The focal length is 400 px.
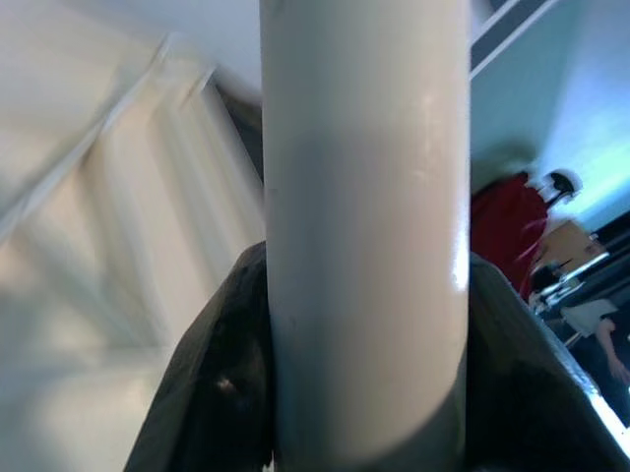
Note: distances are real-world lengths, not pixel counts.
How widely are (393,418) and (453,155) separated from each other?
0.040 meters

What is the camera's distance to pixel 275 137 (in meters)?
0.064

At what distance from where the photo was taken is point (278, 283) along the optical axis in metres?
0.064

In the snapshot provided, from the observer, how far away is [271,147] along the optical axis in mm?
65

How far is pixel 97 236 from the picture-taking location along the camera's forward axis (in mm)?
219

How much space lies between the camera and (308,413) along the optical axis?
2.41 inches

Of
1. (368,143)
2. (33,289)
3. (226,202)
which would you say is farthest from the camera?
(226,202)

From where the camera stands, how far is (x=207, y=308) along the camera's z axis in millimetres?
64

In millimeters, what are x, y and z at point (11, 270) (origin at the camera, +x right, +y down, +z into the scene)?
(-139, 16, 177)

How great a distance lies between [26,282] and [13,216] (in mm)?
36

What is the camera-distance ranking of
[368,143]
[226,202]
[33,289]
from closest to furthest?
[368,143] → [33,289] → [226,202]

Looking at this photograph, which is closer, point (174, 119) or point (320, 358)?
point (320, 358)

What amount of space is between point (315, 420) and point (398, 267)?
2.7cm

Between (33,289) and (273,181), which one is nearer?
(273,181)

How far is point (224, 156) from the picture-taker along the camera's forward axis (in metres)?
0.387

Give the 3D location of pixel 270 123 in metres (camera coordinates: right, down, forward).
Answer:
(-0.008, -0.018, 0.065)

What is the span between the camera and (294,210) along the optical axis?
6.0 centimetres

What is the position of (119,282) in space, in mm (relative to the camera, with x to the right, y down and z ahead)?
(-107, 25, 211)

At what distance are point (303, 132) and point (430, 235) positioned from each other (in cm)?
2.4

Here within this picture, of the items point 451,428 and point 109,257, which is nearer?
point 451,428

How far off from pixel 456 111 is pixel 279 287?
3.9 cm

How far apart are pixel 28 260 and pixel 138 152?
13.4 cm

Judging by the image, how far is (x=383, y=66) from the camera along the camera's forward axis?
0.057m
